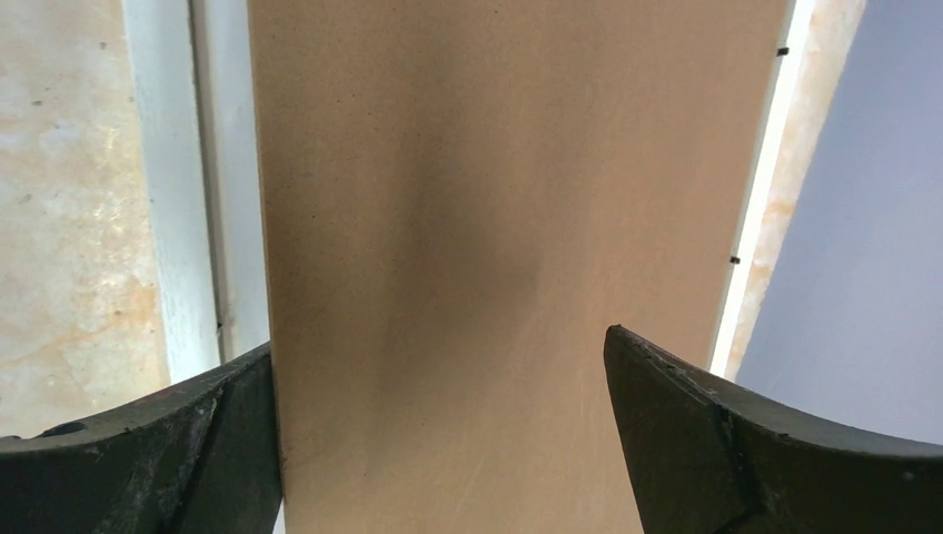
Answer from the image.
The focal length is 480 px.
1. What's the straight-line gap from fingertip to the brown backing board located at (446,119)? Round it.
6cm
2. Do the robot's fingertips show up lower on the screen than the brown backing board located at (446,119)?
yes
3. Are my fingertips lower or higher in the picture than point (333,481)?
higher
